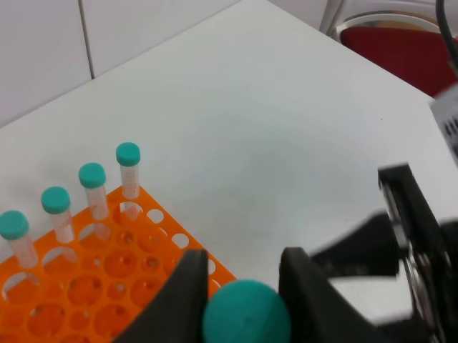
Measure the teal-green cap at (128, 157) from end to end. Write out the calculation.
Physical size ≈ 2.0 cm
Edge pixels: (128, 142), (128, 166)
Size in pixels = 166 - 142 = 24 px
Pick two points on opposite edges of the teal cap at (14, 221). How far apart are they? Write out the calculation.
Physical size ≈ 2.2 cm
Edge pixels: (14, 210), (14, 239)
Size in pixels = 239 - 210 = 29 px
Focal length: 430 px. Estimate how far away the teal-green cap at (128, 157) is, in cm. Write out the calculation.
Depth = focal length * physical size / size in pixels = 430 * 2.0 / 24 = 35.8 cm
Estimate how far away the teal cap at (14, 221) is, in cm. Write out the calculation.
Depth = focal length * physical size / size in pixels = 430 * 2.2 / 29 = 32.6 cm
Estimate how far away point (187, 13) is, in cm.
61.4
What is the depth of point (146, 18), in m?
0.552
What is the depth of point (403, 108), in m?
0.621
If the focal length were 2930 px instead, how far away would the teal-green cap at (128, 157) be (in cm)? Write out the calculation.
Depth = focal length * physical size / size in pixels = 2930 * 2.0 / 24 = 244.2 cm
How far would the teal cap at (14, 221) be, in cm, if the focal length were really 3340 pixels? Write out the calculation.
Depth = focal length * physical size / size in pixels = 3340 * 2.2 / 29 = 253.4 cm
